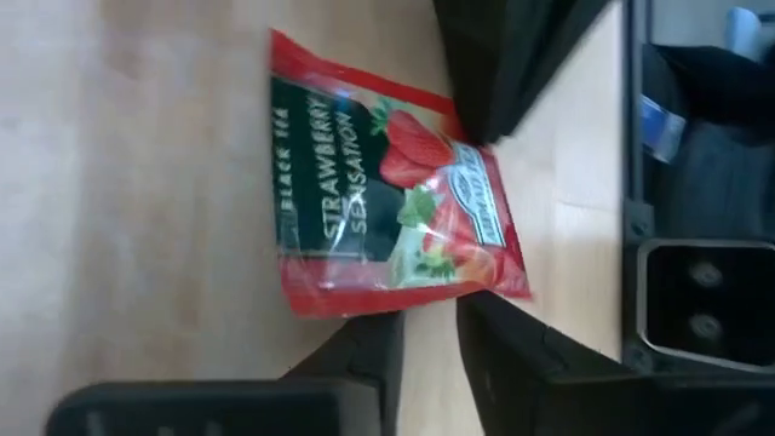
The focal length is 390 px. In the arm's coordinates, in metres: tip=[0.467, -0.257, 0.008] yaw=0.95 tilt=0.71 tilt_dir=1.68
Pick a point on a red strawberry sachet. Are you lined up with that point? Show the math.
Red strawberry sachet: at (396, 234)
Spot straight below the gripper: (413, 288)
Gap right in the picture ≈ -0.021 m
Gap up in the picture ≈ 0.014 m
Picture right, in the arm's axes = (cos(yaw), sin(yaw)) = (cos(0.95), sin(0.95)) = (0.582, 0.813)
Picture up, in the arm's axes = (-sin(yaw), cos(yaw)) = (-0.813, 0.582)
Move = gap right × picture right + gap up × picture up = -0.021 × (0.582, 0.813) + 0.014 × (-0.813, 0.582) = (-0.024, -0.009) m
Goal = tip + move = (0.467, -0.257) + (-0.024, -0.009) = (0.443, -0.266) m
Distance to move = √((-0.024)² + (-0.009)²) = 0.026 m
Lined up (within 0.02 m)? 0.026 ≥ 0.02, so no
